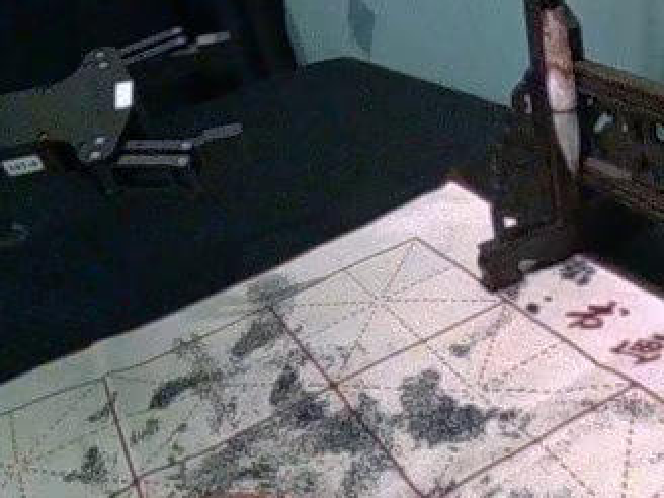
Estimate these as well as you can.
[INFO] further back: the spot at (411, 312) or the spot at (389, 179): the spot at (389, 179)
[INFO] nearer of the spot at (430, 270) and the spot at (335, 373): the spot at (335, 373)
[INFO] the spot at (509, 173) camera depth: 15.4 in
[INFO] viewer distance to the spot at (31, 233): 26.3 in
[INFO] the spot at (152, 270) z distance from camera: 21.7 in
